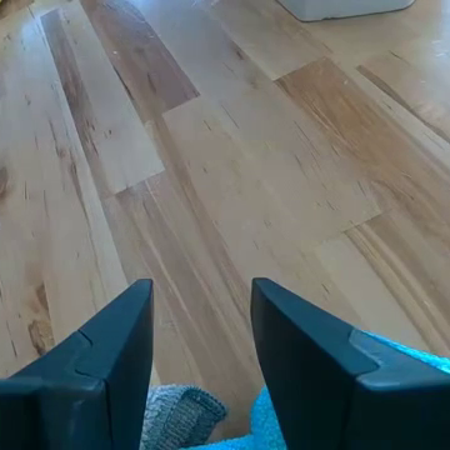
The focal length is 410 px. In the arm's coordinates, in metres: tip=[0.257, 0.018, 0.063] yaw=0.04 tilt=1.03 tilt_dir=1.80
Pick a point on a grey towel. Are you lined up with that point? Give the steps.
Grey towel: pixel (184, 411)
Where the gripper would land if lowered straight down: (248, 375)
Error right in the picture ≈ -0.023 m
Error up in the picture ≈ -0.016 m
Picture right, in the arm's axes = (cos(yaw), sin(yaw)) = (cos(0.04), sin(0.04)) = (0.999, 0.040)
Picture up, in the arm's axes = (-sin(yaw), cos(yaw)) = (-0.040, 0.999)
Move = error right × picture right + error up × picture up = -0.023 × (0.999, 0.040) + (-0.016) × (-0.040, 0.999) = (-0.022, -0.017) m
Goal = tip + move = (0.257, 0.018) + (-0.022, -0.017) = (0.235, 0.001) m
Distance to move = √((-0.022)² + (-0.017)²) = 0.028 m
Lined up (within 0.02 m)? 0.028 ≥ 0.02, so no
